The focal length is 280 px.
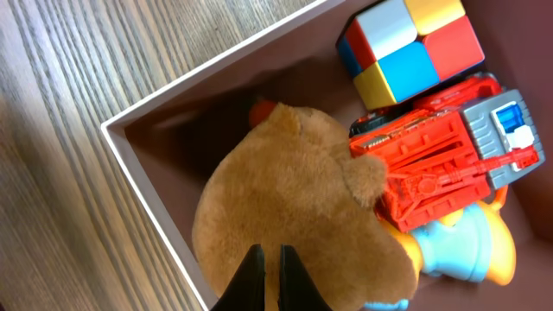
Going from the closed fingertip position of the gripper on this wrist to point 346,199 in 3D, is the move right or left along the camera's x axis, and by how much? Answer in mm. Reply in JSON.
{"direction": "right", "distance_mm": 31}

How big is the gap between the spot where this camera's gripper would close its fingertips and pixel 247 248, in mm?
21

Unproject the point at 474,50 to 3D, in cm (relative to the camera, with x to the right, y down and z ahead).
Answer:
(10.3, -5.3, 14.3)

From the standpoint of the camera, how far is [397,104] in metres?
0.16

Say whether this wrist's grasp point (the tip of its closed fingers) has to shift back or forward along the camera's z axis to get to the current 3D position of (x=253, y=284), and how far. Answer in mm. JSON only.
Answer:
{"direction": "back", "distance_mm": 29}

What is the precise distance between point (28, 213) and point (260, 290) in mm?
232

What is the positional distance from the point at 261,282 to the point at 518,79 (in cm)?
16.9

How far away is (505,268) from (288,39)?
0.531 feet

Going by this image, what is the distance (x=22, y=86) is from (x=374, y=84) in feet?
0.80

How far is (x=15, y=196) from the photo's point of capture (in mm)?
209

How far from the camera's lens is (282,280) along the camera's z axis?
6.9cm

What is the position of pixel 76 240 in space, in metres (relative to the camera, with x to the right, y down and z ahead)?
(-0.150, 0.066, 0.212)

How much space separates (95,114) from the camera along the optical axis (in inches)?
7.92

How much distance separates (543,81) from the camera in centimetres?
13.5

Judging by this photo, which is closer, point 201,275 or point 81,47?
point 201,275

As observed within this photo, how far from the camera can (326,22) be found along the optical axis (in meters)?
0.13

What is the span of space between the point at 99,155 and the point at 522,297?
28.4cm

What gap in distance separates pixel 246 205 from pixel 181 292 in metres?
0.14

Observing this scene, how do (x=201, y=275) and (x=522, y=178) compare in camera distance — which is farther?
(x=522, y=178)

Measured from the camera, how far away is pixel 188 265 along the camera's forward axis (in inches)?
4.54

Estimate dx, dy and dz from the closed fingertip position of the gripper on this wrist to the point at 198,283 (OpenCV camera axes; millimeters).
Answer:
(-31, 19, 21)

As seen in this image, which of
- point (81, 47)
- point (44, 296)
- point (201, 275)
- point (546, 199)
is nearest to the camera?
point (201, 275)

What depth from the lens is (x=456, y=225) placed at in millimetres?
149

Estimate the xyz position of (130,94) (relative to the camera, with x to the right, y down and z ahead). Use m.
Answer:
(-0.102, -0.043, 0.199)

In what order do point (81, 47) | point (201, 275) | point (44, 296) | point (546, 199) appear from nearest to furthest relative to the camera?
point (201, 275)
point (546, 199)
point (81, 47)
point (44, 296)

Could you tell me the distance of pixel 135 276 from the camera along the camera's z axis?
0.21 meters
